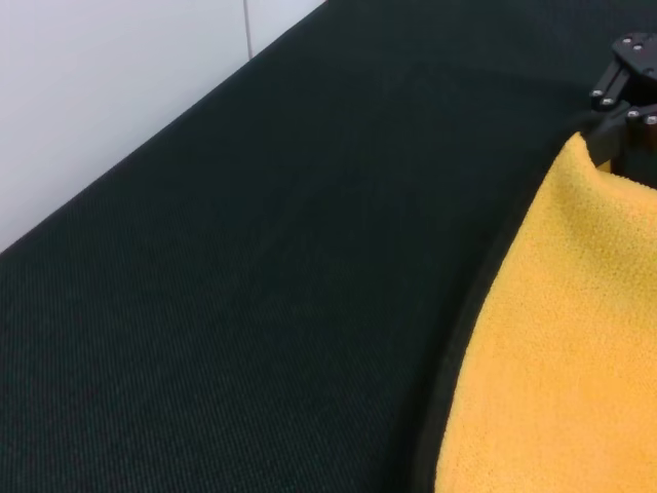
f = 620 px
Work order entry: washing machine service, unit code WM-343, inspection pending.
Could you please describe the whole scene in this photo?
A dark, finely ribbed surface that looks like fabric fills most of the view, with a fuzzy yellow cloth at the lower right. Part of a black mechanical gripper with metal screws shows at the right edge, by the raised tip of the cloth. A plain white surface with a thin seam line is visible at the upper left.
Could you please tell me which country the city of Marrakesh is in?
Marrakesh is in Morocco.
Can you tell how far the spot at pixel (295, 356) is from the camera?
~31 centimetres
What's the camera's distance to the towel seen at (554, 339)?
~33 centimetres
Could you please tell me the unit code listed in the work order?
WM-343
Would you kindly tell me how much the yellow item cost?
I'm sorry, but the photo doesn't show what it cost.
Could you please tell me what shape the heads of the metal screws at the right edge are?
Round.
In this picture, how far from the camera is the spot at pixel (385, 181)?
~42 centimetres
